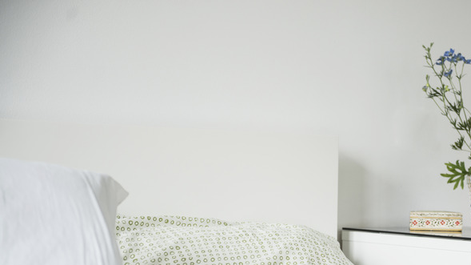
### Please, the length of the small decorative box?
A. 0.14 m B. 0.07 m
A

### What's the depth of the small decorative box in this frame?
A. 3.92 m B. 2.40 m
B

